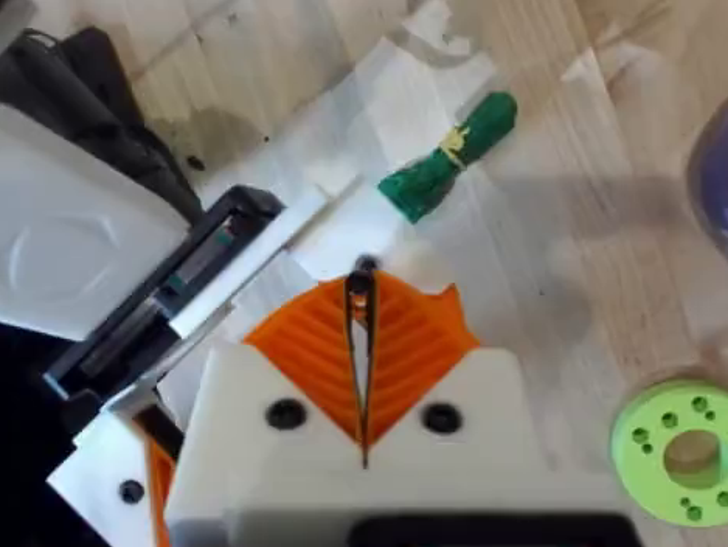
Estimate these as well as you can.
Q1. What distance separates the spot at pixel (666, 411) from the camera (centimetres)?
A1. 34.3

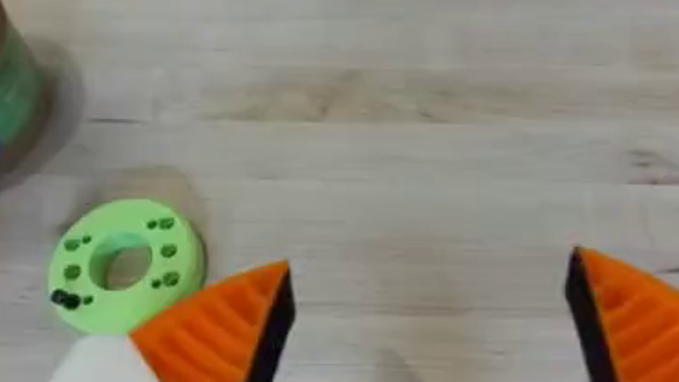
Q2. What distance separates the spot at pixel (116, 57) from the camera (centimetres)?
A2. 51.9

